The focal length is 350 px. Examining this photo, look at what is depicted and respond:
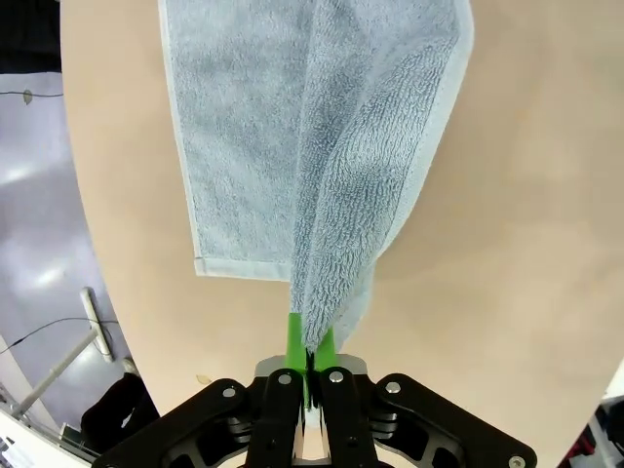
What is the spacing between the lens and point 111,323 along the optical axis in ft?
5.563

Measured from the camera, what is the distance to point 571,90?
198 mm

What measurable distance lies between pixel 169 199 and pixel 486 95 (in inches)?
10.64

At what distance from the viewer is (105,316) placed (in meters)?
1.684

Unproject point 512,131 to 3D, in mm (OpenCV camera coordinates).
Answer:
(148, -79, 222)

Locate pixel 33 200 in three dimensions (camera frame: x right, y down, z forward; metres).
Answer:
(-1.475, -0.208, 1.478)

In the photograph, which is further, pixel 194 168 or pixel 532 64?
pixel 194 168

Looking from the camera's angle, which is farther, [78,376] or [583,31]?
[78,376]

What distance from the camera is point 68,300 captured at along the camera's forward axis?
1716 mm

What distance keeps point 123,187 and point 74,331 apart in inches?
82.09

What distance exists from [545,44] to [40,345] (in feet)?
9.888

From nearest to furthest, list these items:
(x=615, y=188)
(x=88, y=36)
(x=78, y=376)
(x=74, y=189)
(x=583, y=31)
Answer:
(x=583, y=31), (x=615, y=188), (x=88, y=36), (x=74, y=189), (x=78, y=376)

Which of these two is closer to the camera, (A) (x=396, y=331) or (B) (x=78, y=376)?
(A) (x=396, y=331)

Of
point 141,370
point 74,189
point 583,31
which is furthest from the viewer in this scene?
point 74,189

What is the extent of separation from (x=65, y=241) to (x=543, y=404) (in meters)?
1.964

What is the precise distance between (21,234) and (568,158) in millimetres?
2353

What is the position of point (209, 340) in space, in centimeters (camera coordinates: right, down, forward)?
(-10.7, 10.7, 35.5)

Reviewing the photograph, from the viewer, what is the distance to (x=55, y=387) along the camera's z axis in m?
2.219

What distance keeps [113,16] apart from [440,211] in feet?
1.070

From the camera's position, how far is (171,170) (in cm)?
28.4

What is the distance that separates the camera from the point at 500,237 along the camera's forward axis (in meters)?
0.255

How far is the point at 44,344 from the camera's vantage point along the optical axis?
2.000 meters

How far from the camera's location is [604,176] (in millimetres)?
215
